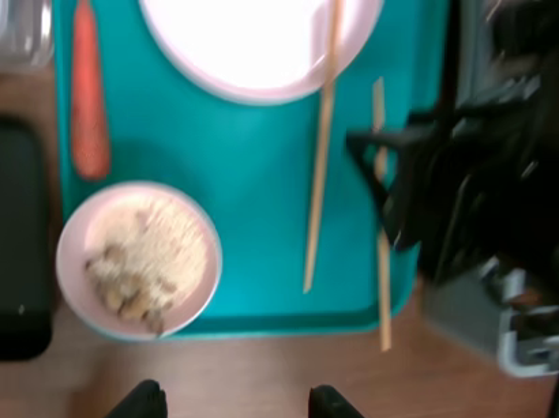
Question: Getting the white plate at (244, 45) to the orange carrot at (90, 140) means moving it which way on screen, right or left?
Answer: left

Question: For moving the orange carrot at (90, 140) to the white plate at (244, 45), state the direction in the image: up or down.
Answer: up

